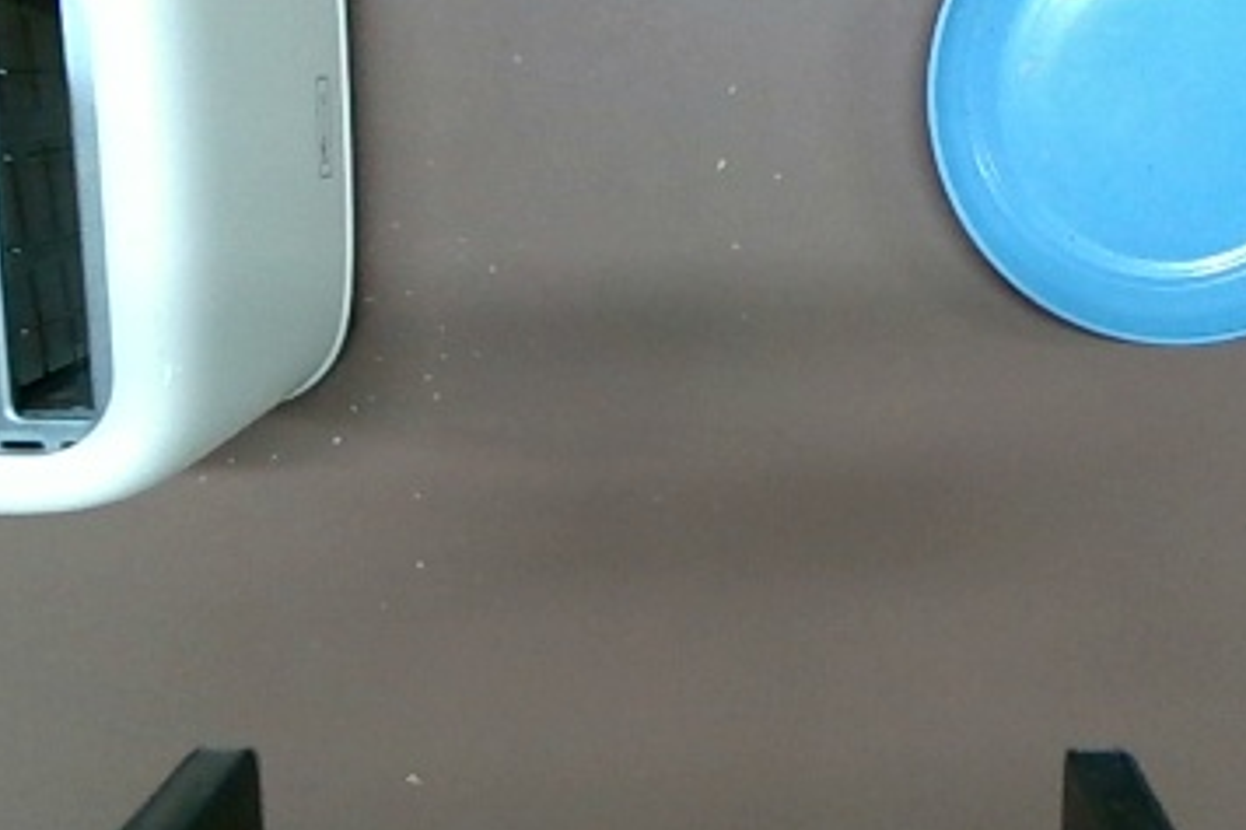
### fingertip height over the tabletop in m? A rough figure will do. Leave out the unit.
0.39

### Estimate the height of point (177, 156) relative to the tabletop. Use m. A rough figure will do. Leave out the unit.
0.15

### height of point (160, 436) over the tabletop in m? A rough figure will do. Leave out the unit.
0.16

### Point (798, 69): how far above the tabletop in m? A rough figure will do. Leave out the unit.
0.00

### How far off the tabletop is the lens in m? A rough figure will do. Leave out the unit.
0.54

